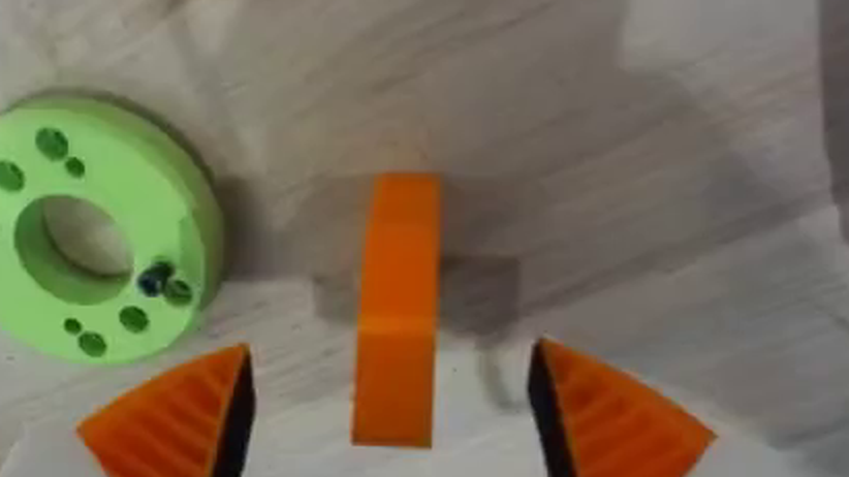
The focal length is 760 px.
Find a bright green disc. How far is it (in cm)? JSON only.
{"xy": [69, 145], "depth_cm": 22.2}
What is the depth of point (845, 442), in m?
0.278
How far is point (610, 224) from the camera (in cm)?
24.3
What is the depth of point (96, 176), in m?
0.226
